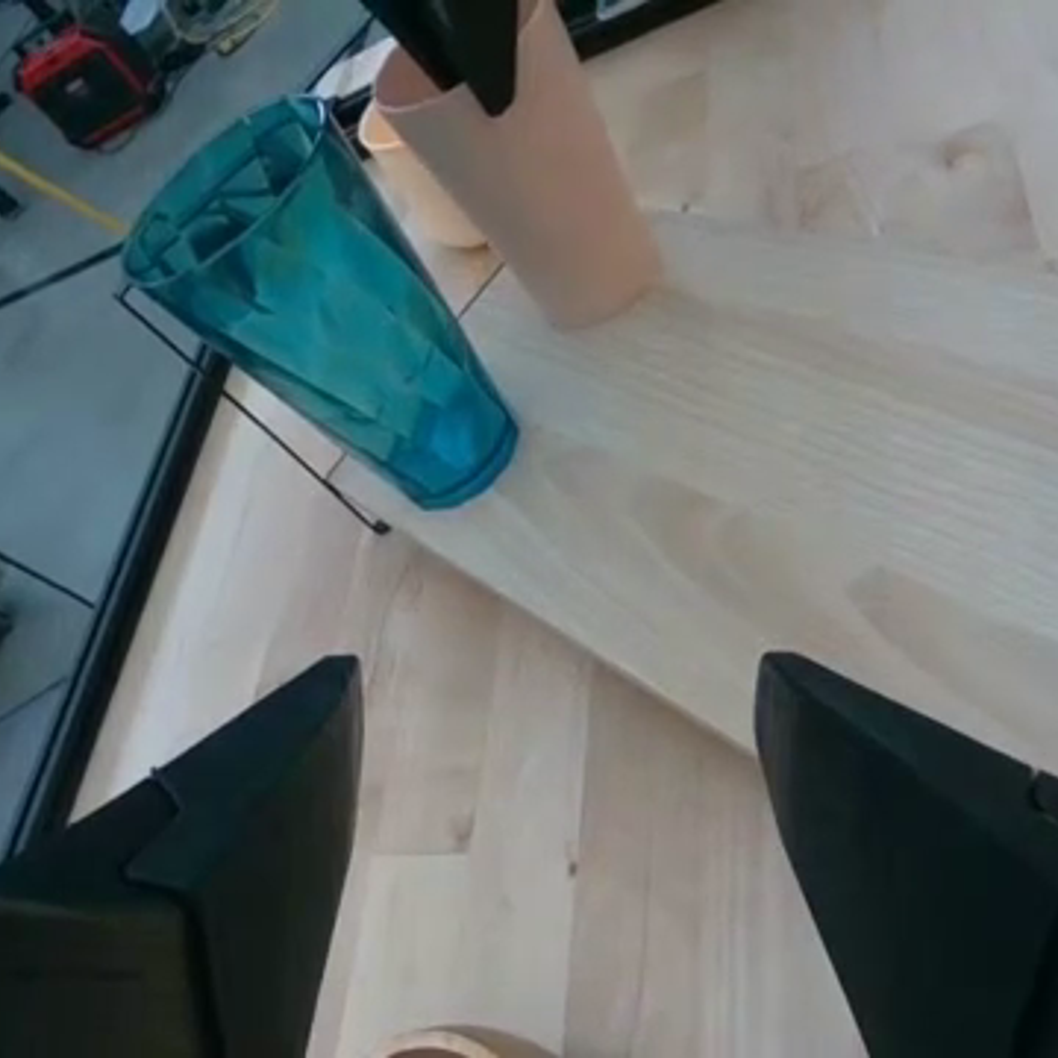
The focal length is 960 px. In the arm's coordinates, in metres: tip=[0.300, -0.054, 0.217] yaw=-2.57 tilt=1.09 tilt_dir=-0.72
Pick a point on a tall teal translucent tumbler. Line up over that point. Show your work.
Tall teal translucent tumbler: pixel (271, 254)
Where the gripper would land: (854, 1016)
Error right in the image: about -0.104 m
Error up in the image: about 0.201 m
Image right, in the arm's axes = (cos(yaw), sin(yaw)) = (cos(-2.57), sin(-2.57)) = (-0.841, -0.541)
Image up, in the arm's axes = (-sin(yaw), cos(yaw)) = (0.541, -0.841)
Move = error right * image right + error up * image up = -0.104 * (-0.841, -0.541) + 0.201 * (0.541, -0.841) = (0.196, -0.113) m
Goal = tip + move = (0.300, -0.054) + (0.196, -0.113) = (0.496, -0.167) m
Distance to move = sqrt(0.196^2 + (-0.113)^2) = 0.226 m
Already lined up (within 0.02 m)? 0.226 >= 0.02, so no
